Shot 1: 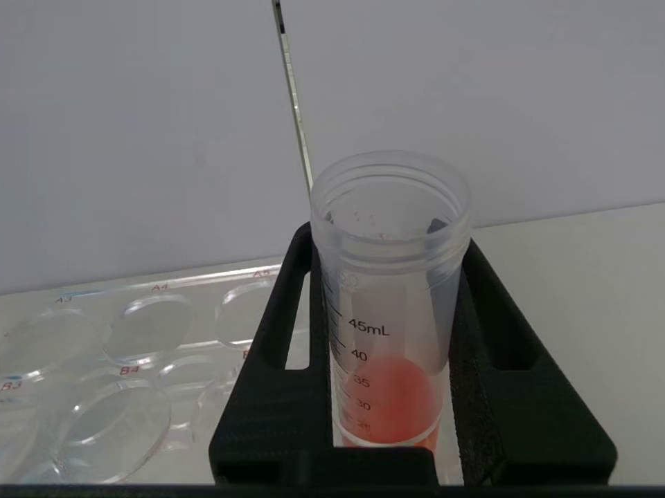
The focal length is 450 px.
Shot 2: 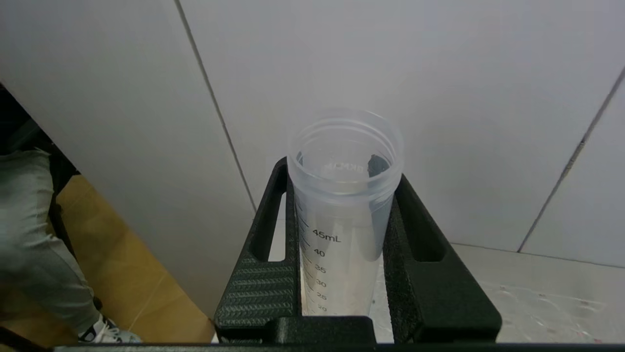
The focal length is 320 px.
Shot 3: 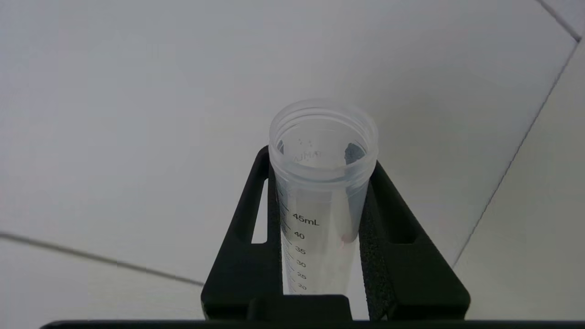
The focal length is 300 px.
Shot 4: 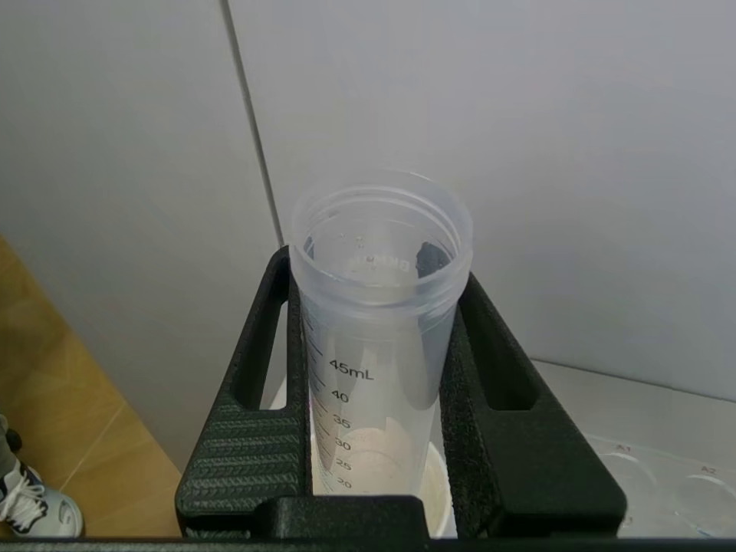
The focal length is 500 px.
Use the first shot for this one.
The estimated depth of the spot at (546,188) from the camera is 28.0 cm.
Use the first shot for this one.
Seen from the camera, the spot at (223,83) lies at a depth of 22.1 cm.
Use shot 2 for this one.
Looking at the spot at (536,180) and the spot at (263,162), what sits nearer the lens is the spot at (536,180).
